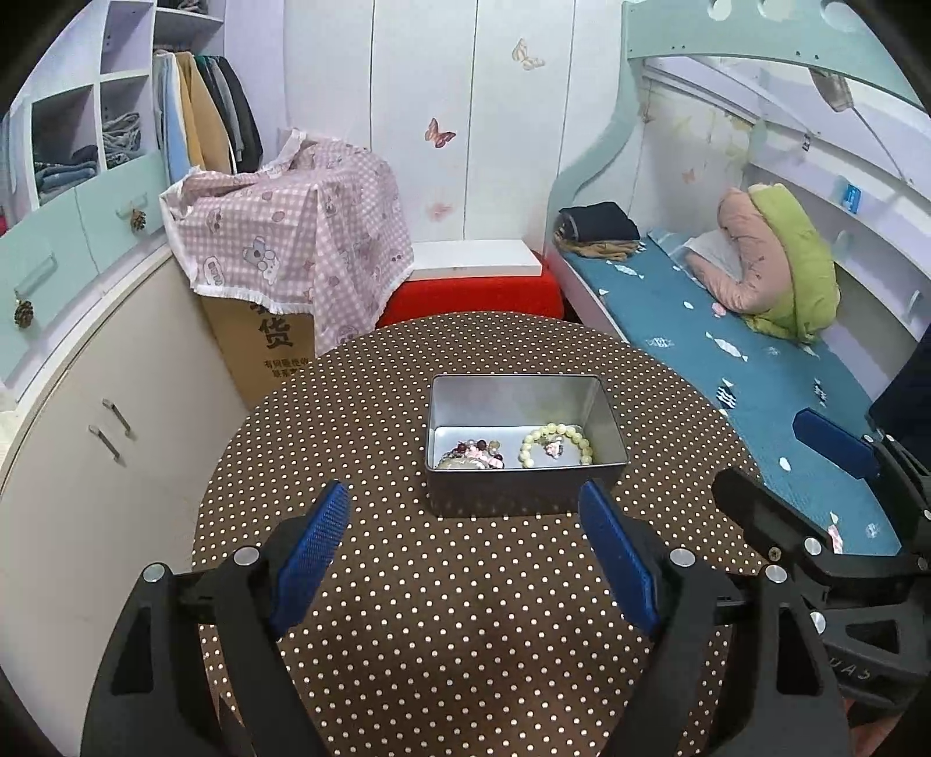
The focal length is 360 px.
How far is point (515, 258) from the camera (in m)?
1.381
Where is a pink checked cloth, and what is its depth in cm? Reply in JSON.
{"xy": [312, 232], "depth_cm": 71.7}
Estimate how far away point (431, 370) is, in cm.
40.4
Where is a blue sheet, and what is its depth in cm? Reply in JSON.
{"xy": [657, 306], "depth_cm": 109.8}
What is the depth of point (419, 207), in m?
1.405
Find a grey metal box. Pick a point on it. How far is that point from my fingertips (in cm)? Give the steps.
Where the fingertips would meet: pixel (466, 484), depth ≈ 13.1 cm
Grey metal box: pixel (502, 408), depth ≈ 32.4 cm
Forward = object depth − fingertip depth = 32.4 − 13.1 = 19.3 cm
Right of the fingertips ≈ 3.2 cm
Down from the fingertips ≈ -1.9 cm
Total distance = √(forward² + right² + down²) = √(19.3² + 3.2² + (-1.9)²) = 19.7 cm
